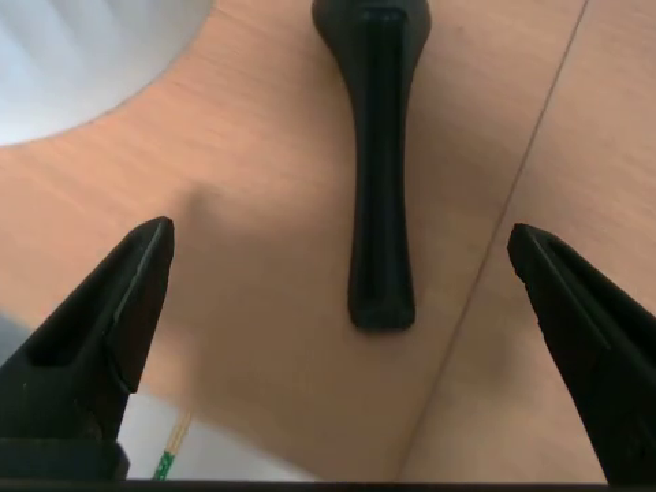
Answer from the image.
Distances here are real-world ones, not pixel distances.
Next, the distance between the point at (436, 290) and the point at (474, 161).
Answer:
It comes to 5 cm.
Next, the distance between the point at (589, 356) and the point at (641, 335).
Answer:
Close to 1 cm.
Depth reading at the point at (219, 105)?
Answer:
Looks like 16 cm.
